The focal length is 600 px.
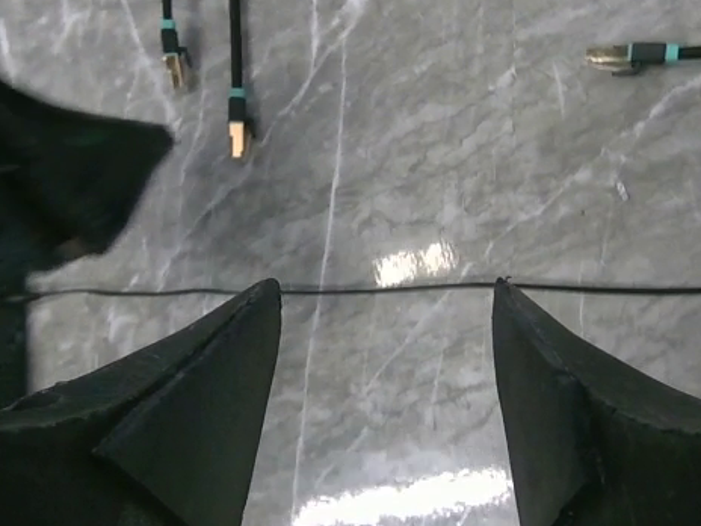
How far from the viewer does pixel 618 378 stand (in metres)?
0.085

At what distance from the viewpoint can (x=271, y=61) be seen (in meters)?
0.361

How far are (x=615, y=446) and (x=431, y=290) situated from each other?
256 millimetres

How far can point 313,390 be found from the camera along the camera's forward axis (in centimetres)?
34.2

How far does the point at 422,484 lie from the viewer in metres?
0.315

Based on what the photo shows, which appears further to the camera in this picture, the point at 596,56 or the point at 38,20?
the point at 38,20

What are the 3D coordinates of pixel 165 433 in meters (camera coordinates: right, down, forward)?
(-0.025, 0.023, 0.085)

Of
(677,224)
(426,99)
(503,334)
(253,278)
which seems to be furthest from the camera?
(253,278)

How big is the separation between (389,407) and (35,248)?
0.606 ft

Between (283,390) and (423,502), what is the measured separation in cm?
9.8

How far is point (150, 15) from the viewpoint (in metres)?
0.400

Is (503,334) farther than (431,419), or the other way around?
(431,419)

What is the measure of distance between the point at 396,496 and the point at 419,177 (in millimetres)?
170

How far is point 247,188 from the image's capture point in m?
0.364

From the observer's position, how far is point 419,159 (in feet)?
1.055

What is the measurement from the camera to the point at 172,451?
8.8 centimetres

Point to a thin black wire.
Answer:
(393, 287)

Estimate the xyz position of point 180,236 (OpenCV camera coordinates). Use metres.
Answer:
(-0.106, -0.017, 0.382)
